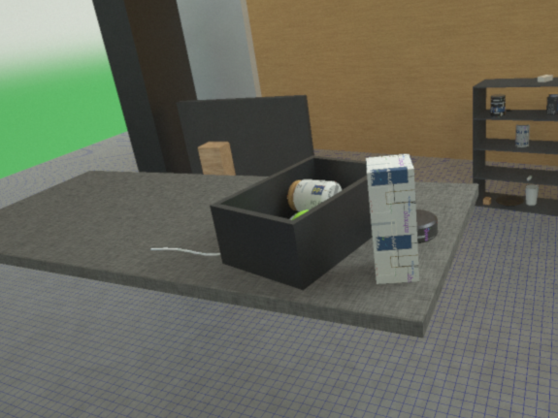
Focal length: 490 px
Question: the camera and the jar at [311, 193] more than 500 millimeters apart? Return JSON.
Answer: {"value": true}

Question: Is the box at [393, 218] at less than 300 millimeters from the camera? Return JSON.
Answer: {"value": false}

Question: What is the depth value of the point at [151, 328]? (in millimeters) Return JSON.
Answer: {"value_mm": 2149}

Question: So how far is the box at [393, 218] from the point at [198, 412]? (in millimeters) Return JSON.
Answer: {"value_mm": 1203}

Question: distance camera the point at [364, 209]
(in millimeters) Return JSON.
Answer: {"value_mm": 907}

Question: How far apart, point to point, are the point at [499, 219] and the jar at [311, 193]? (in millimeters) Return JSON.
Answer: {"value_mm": 1967}

